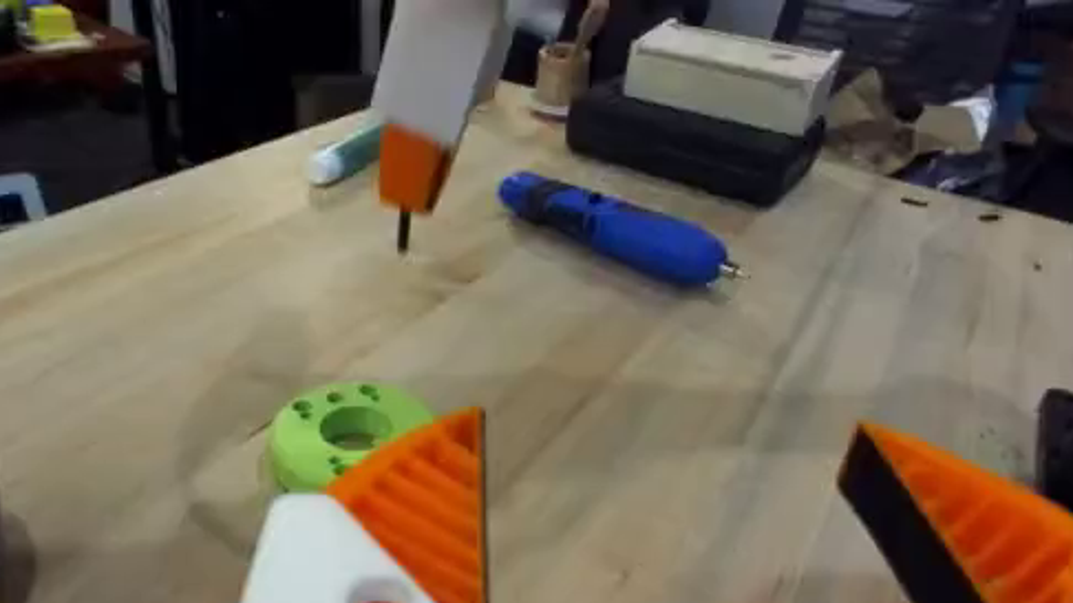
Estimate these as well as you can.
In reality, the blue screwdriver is 4 centimeters wide.
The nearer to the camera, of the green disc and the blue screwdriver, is the green disc.
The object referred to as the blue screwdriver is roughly 21 centimeters long.
